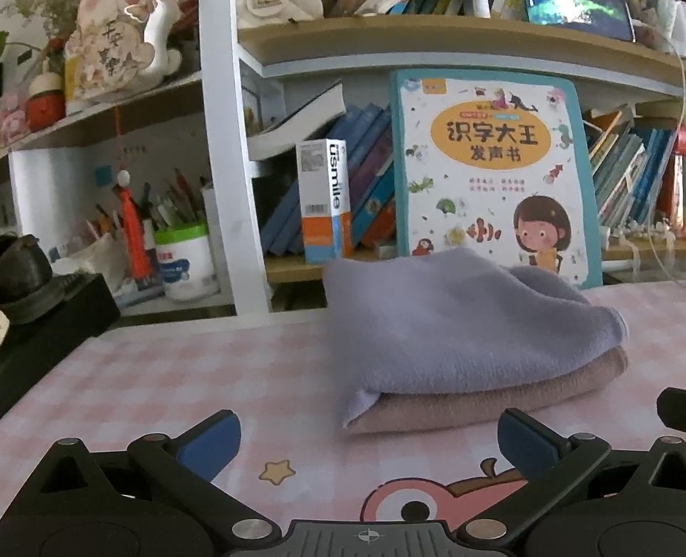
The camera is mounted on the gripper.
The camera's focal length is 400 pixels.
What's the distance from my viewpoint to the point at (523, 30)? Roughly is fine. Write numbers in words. thirty-eight centimetres
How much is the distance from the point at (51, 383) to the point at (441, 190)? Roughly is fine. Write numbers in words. forty-seven centimetres
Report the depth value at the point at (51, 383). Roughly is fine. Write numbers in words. thirty-two centimetres
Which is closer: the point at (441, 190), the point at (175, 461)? the point at (175, 461)
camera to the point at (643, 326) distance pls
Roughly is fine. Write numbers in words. thirty-one centimetres
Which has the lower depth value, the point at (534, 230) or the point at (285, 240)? the point at (534, 230)
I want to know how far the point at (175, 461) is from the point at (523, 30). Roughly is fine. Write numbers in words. fifty-two centimetres
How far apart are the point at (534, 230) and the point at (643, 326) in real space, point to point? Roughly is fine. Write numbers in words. seventeen centimetres
